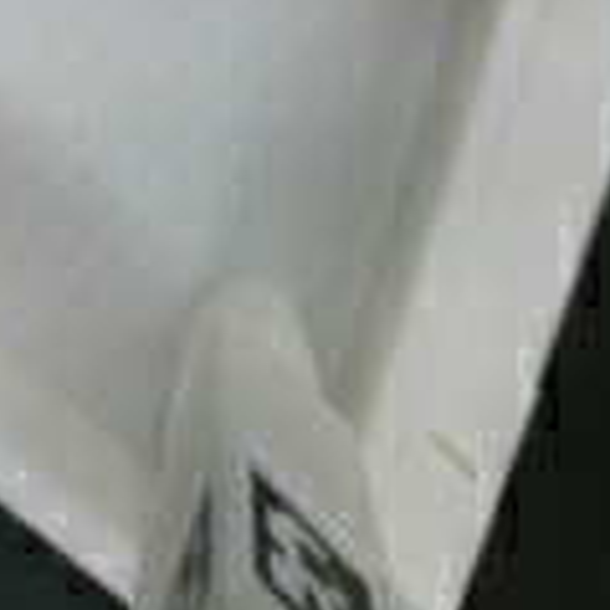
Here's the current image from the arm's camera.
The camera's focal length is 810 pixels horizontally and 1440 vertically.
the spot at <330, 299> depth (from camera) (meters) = 0.186
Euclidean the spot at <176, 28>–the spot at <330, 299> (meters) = 0.049
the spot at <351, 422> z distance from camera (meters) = 0.173
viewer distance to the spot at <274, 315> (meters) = 0.175
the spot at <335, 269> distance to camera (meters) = 0.185
